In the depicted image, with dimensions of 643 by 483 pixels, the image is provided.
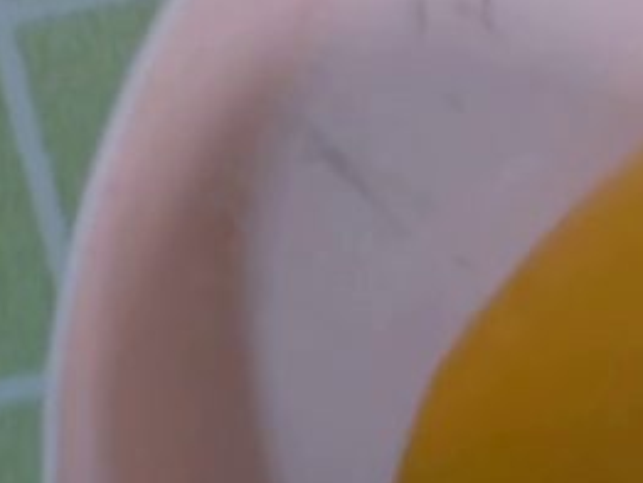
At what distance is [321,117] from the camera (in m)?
0.162

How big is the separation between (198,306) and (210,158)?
17 mm

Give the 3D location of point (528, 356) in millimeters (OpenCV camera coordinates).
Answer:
(16, 9, 115)

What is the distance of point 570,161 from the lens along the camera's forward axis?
0.532 ft

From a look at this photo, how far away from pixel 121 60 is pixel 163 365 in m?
0.034

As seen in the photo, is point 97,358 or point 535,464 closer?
point 535,464

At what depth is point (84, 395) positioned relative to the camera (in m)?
0.154

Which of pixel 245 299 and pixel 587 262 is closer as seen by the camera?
pixel 587 262

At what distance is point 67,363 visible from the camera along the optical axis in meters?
0.151

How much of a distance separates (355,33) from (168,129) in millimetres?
23

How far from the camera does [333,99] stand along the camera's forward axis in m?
0.161

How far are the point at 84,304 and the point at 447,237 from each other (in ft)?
0.133

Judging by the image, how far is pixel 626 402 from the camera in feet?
0.351

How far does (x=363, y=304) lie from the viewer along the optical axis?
16.6 cm

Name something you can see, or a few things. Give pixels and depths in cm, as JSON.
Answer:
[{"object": "pale pink plate", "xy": [279, 126], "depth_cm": 16.1}]

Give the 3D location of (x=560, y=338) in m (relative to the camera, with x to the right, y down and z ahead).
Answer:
(0.018, 0.007, 0.113)

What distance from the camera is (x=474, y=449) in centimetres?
11.5
